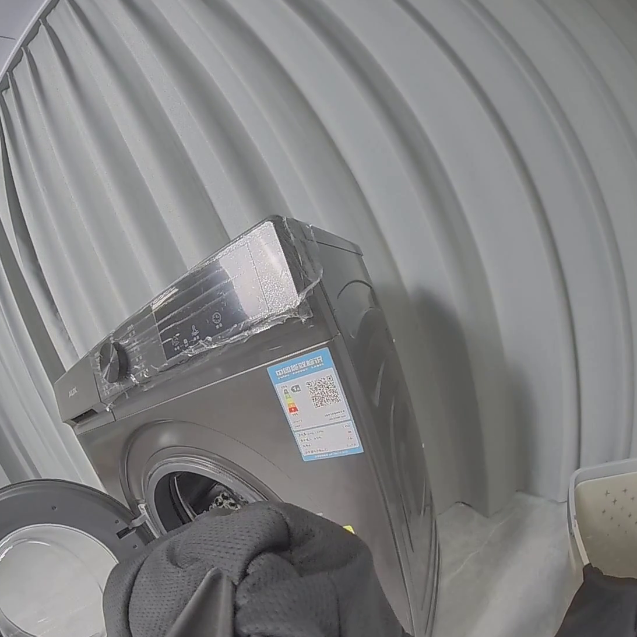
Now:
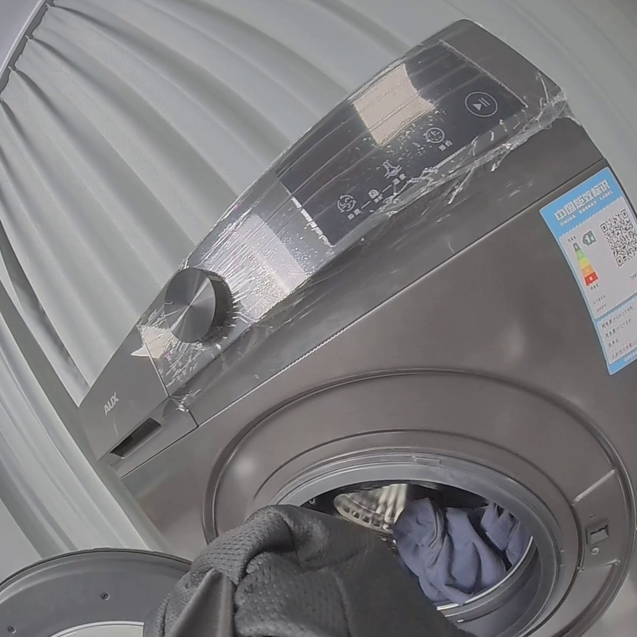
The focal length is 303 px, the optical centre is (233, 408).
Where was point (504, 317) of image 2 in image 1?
[244, 414]
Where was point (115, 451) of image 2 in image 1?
[73, 420]
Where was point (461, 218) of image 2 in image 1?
[226, 362]
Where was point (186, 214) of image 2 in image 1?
[168, 218]
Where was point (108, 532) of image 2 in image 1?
[70, 469]
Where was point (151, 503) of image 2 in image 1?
[92, 456]
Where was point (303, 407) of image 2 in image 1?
[163, 425]
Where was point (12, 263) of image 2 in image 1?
[17, 217]
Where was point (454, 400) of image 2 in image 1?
[227, 445]
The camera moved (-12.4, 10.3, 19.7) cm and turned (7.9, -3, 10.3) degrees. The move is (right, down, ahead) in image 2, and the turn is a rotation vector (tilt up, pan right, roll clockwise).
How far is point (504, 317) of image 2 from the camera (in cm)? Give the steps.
In image 1: (244, 414)
Lens distortion: too large to triangulate
Depth by eye ~ 13.8 cm
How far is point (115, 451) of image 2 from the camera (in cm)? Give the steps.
In image 1: (73, 420)
Lens distortion: too large to triangulate
Depth by eye ~ 39.3 cm
